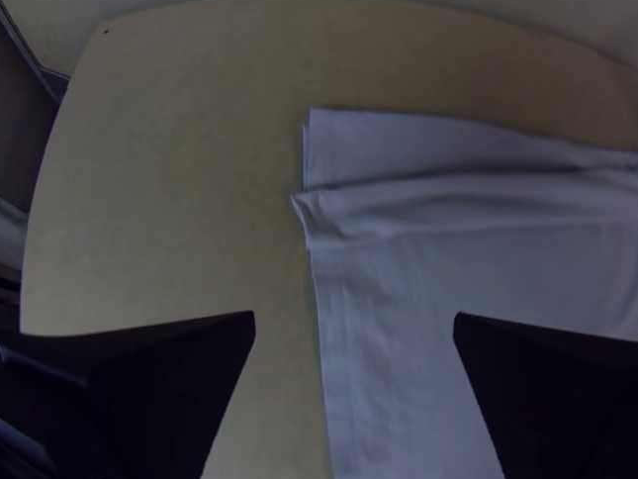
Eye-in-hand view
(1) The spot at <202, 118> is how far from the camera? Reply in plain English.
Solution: The spot at <202, 118> sits 285 mm from the camera.
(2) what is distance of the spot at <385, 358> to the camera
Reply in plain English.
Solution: Relative to the camera, the spot at <385, 358> sits at a depth of 237 mm.
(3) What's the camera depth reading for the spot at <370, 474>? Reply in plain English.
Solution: Seen from the camera, the spot at <370, 474> lies at a depth of 211 mm.
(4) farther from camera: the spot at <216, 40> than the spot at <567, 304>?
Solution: Yep
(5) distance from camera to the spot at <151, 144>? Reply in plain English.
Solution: By my estimate, the spot at <151, 144> is 276 mm from the camera.
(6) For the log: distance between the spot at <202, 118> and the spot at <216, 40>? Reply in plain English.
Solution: distance from the spot at <202, 118> to the spot at <216, 40> is roughly 109 mm
